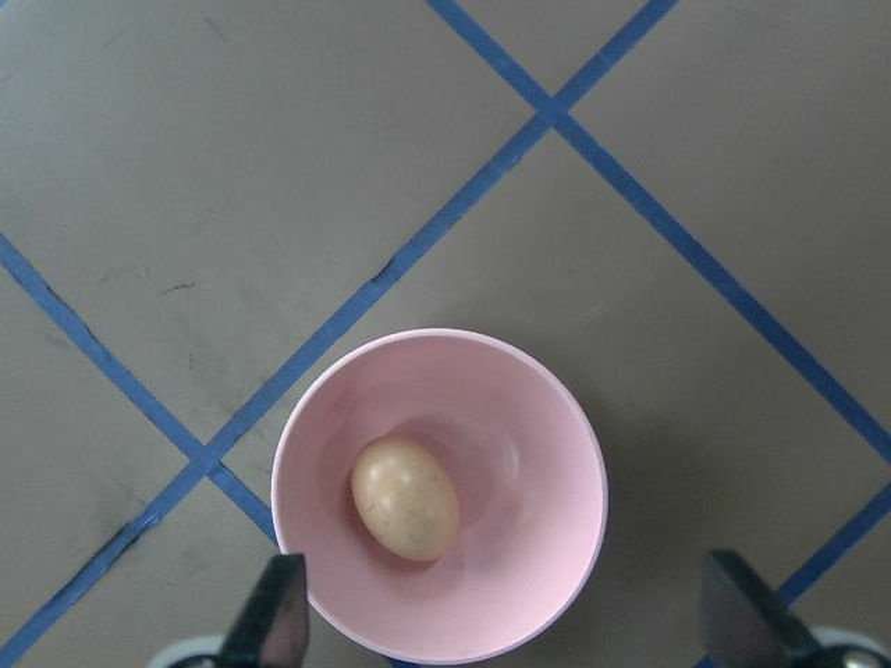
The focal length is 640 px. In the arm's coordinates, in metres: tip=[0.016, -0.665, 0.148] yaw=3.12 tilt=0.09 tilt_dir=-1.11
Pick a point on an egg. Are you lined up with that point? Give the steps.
Egg: at (404, 490)
Spot straight below the gripper: (488, 449)
Error right in the image ≈ -0.037 m
Error up in the image ≈ -0.012 m
Image right, in the arm's axes = (cos(yaw), sin(yaw)) = (cos(3.12), sin(3.12)) = (-1.000, 0.022)
Image up, in the arm's axes = (-sin(yaw), cos(yaw)) = (-0.022, -1.000)
Move = error right × image right + error up × image up = -0.037 × (-1.000, 0.022) + (-0.012) × (-0.022, -1.000) = (0.037, 0.011) m
Target = tip + move = (0.016, -0.665) + (0.037, 0.011) = (0.053, -0.654) m
Distance to move = √(0.037² + 0.011²) = 0.039 m
Lined up (within 0.02 m)? 0.039 ≥ 0.02, so no
